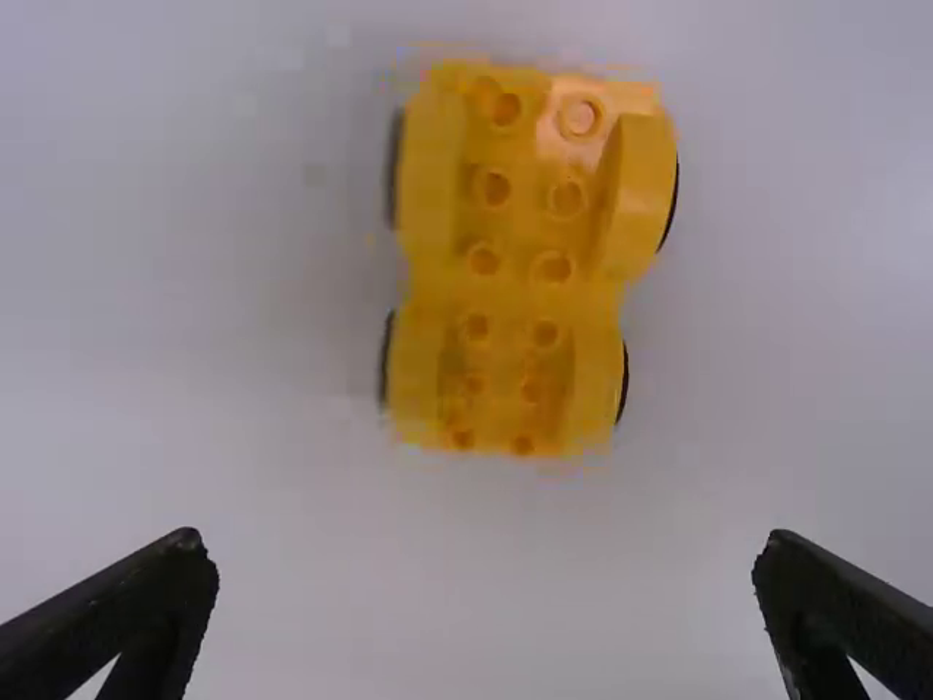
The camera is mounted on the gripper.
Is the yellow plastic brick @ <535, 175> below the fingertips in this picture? No.
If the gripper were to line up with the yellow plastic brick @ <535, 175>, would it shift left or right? Right.
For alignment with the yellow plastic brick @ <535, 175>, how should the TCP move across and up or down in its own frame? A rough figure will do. Right: 0.01 m, then up: 0.05 m.
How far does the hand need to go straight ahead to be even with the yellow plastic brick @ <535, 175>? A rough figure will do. ~0.06 m.
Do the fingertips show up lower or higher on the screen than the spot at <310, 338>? Lower.
